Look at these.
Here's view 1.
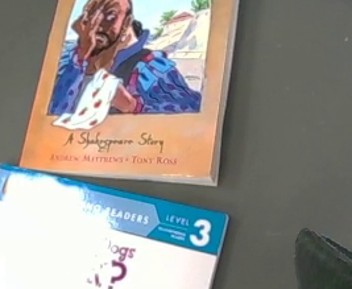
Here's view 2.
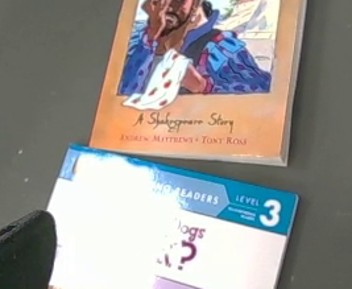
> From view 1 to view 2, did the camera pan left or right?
left
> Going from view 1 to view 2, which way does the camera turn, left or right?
left
